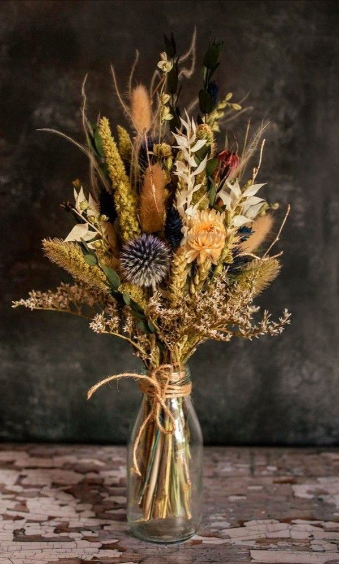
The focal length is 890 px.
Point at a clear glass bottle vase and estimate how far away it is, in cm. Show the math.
Position in the image: (166, 472)
Opposite edges: (161, 542), (173, 374)
Apparent size = √((173 − 161)² + (542 − 374)²) = 168 px
True size ≈ 13.9 cm
Distance from the camera = focal length × true size ÷ apparent size = 890 × 13.9 ÷ 168 = 73.6 cm
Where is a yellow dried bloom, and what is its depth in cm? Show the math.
Position in the image: (120, 185)
Opposite edges: (102, 117), (133, 238)
Apparent size = √((133 − 102)² + (238 − 117)²) = 125 px
True size ≈ 9.8 cm
Distance from the camera = focal length × true size ÷ apparent size = 890 × 9.8 ÷ 125 = 69.8 cm
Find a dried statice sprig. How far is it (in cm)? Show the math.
Position in the image: (64, 300)
Opposite edges: (12, 302), (108, 299)
Apparent size = √((108 − 12)² + (302 − 299)²) = 96 px
True size ≈ 8.2 cm
Distance from the camera = focal length × true size ÷ apparent size = 890 × 8.2 ÷ 96 = 76.0 cm
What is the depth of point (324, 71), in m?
0.88
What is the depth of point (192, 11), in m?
0.88
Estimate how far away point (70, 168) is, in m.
0.89
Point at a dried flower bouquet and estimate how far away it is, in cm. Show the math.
Position in the image: (166, 244)
Opposite edges: (156, 516), (173, 38)
Apparent size = √((173 − 156)² + (516 − 38)²) = 478 px
True size ≈ 38.0 cm
Distance from the camera = focal length × true size ÷ apparent size = 890 × 38.0 ÷ 478 = 70.8 cm
